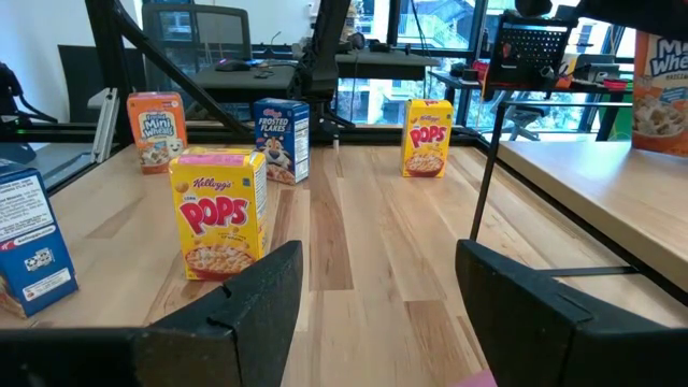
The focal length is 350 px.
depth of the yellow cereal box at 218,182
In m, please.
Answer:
around 0.299 metres
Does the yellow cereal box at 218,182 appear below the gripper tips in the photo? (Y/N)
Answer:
N
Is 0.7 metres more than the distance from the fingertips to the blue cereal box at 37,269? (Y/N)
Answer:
Y
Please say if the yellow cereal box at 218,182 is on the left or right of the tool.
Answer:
left
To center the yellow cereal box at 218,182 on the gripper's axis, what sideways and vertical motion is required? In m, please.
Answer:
left 0.124 metres; down 0.040 metres
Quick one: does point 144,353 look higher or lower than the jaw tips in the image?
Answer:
lower
